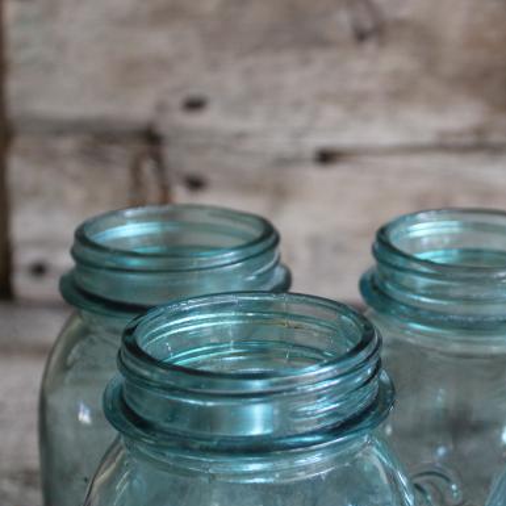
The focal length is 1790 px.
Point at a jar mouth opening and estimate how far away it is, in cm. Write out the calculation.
Location: (247, 342)
Endpoints: (124, 347), (376, 337)
Apparent size = sqrt((376 - 124)^2 + (347 - 337)^2) = 252 px
Real size: about 6.7 cm
Depth = focal length * real size / apparent size = 1790 * 6.7 / 252 = 47.6 cm
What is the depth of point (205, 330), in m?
0.476
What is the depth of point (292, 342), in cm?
48.2
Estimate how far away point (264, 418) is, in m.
0.434
